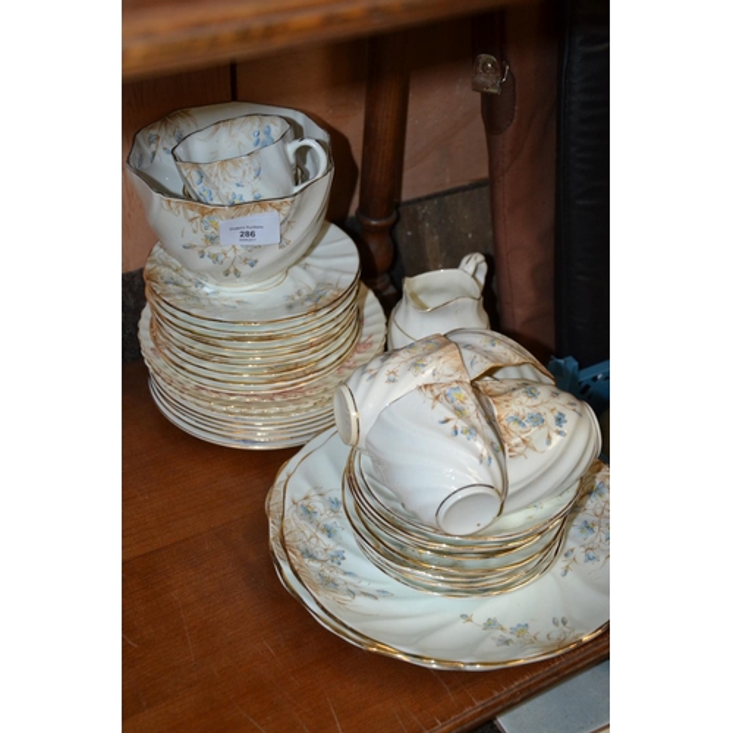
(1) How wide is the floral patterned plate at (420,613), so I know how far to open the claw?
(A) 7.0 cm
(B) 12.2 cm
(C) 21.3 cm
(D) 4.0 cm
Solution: C
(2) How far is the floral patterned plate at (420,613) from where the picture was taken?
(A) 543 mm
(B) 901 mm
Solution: B
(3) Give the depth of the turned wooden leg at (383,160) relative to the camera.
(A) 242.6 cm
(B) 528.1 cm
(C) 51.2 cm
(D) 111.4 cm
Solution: D
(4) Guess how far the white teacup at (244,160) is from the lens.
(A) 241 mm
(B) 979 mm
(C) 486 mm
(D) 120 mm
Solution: B
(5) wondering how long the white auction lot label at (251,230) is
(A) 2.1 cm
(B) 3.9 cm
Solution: B
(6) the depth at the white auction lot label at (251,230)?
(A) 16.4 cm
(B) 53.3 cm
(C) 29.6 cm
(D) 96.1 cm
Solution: D
